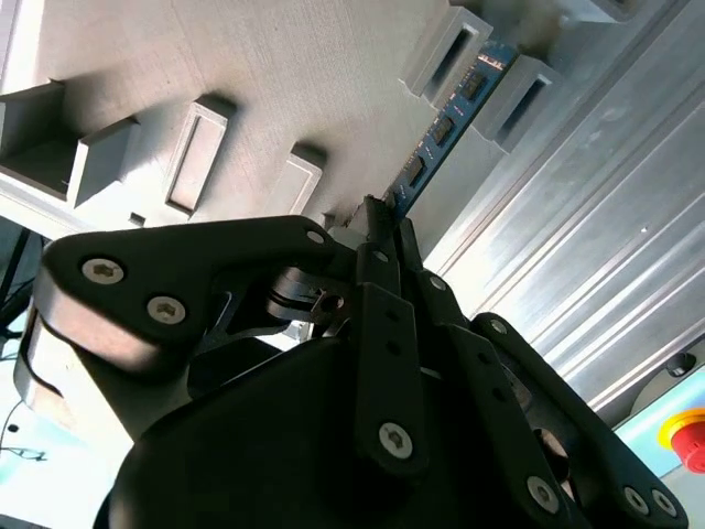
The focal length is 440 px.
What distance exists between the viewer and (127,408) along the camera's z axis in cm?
6.9

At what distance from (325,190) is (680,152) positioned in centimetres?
17.5

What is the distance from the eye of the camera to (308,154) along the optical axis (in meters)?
0.205

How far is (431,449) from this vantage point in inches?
3.02

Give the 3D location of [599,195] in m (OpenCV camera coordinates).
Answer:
(0.128, -0.034, 0.223)

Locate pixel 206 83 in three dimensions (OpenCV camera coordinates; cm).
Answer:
(-6.5, -7.9, 19.4)

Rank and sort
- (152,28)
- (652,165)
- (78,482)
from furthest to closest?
(78,482), (652,165), (152,28)

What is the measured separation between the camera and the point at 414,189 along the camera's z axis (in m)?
0.157

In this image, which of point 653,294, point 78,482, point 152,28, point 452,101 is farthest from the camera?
point 78,482

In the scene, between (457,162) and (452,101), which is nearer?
(452,101)

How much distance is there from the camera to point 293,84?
0.635 feet

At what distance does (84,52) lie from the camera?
0.188 metres

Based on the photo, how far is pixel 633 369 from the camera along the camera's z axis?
0.929 ft

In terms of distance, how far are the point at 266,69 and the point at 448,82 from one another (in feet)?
0.260

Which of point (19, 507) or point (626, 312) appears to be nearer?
point (626, 312)

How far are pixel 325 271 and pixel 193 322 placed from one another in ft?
0.152

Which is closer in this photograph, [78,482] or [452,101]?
[452,101]

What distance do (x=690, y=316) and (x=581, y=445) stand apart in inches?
8.97

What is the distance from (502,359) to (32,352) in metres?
0.106

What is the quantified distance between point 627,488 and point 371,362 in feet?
0.189

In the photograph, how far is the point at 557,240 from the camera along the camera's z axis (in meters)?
0.237

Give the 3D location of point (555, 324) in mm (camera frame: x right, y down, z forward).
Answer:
(125, 39, 266)

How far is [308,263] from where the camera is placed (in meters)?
0.113
